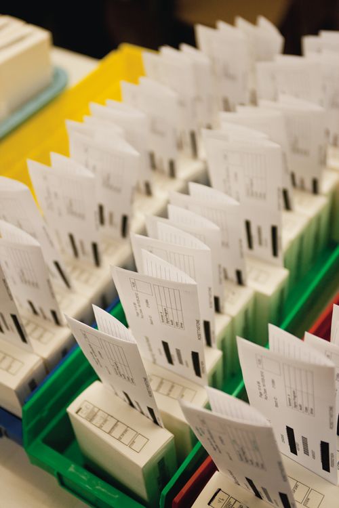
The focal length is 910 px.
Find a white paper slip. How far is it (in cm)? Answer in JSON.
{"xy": [164, 315], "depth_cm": 76.7}
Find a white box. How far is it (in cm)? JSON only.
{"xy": [172, 407], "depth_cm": 78.6}
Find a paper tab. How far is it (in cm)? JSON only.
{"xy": [252, 189], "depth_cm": 88.4}
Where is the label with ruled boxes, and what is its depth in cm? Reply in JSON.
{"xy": [112, 427], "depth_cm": 77.9}
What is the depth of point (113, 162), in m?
0.904
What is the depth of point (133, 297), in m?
0.771
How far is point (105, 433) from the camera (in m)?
0.774
